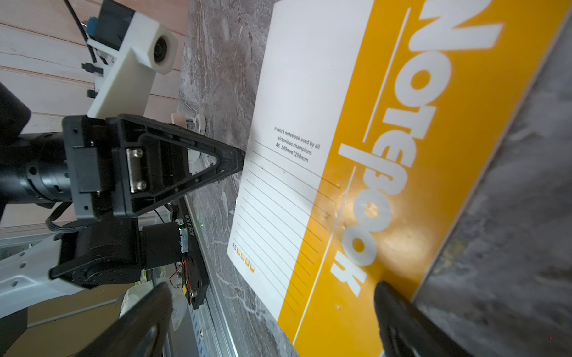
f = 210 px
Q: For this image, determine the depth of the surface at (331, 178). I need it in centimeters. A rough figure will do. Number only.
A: 12
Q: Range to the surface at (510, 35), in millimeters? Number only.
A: 68
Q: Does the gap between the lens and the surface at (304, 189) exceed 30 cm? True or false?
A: false
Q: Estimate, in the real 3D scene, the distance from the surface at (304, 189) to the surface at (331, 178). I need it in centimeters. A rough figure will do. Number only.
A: 2
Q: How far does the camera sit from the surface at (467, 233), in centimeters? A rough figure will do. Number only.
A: 8
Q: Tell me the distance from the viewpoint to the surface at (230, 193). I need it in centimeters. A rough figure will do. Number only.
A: 23
